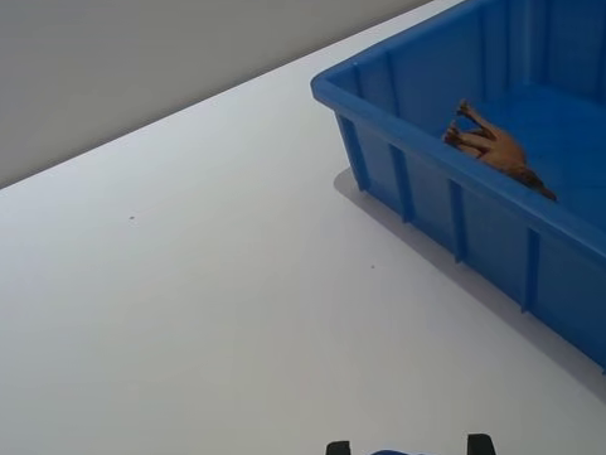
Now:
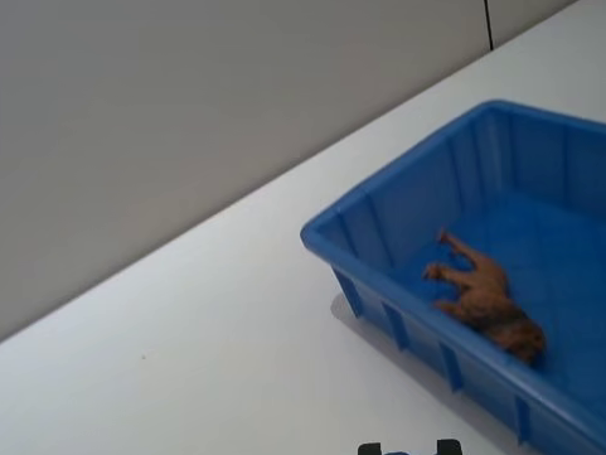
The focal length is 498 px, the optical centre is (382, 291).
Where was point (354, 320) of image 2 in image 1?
[358, 194]
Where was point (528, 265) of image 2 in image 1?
[549, 152]
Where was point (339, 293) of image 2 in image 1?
[344, 166]
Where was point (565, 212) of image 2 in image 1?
[594, 106]
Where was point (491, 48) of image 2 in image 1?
out of view
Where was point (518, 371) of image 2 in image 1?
[536, 201]
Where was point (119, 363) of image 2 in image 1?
[106, 222]
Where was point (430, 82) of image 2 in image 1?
out of view
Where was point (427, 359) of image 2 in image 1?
[432, 229]
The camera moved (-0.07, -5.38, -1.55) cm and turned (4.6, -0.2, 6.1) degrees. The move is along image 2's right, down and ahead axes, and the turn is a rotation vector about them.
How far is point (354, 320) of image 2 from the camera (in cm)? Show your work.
Same point in image 1: (358, 194)
Lens distortion: small
With the camera's turn undone = (358, 194) rotated by (-4.6, 0.2, -6.1) degrees = (352, 238)
Disparity in y = 238 - 320 = -82 px
Pixels from centre = 238 - 291 = -53 px
Depth = (focal length * move down - pixels from centre * move ahead) / disparity = (498 * (-5.38) - (-53) * (-1.55)) / (-82) = (-2679.24 - 82.15) / (-82) = -2761.39 / (-82) = 33.7 cm
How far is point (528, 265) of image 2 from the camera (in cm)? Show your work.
Same point in image 1: (549, 152)
Lens distortion: small
With the camera's turn undone = (549, 152) rotated by (-4.6, 0.2, -6.1) degrees = (534, 177)
Disparity in y = 177 - 265 = -88 px
Pixels from centre = 177 - 291 = -114 px
Depth = (focal length * move down - pixels from centre * move ahead) / disparity = (498 * (-5.38) - (-114) * (-1.55)) / (-88) = (-2679.24 - 176.7) / (-88) = -2855.94 / (-88) = 32.5 cm
